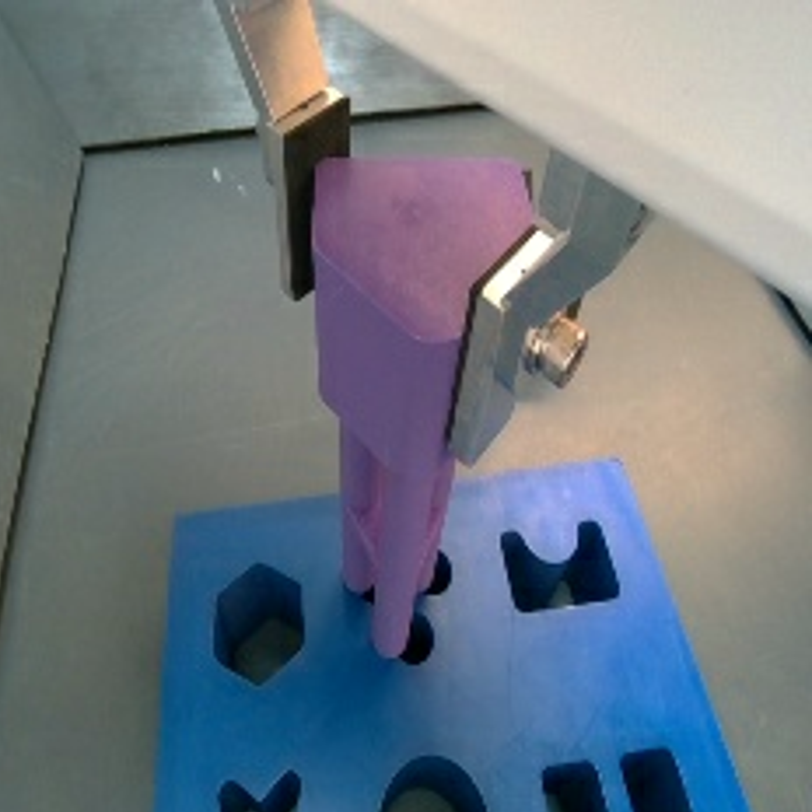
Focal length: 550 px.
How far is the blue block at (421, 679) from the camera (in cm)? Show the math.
Real size: about 22.7 cm
Opposite edges: (166, 679), (698, 679)
Size in the image = 698 - 166 = 532 px
Distance = focal length * real size / size in the image = 550 * 22.7 / 532 = 23.5 cm
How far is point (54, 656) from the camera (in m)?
0.289
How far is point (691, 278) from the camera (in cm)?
41.5
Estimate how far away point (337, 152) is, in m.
0.141
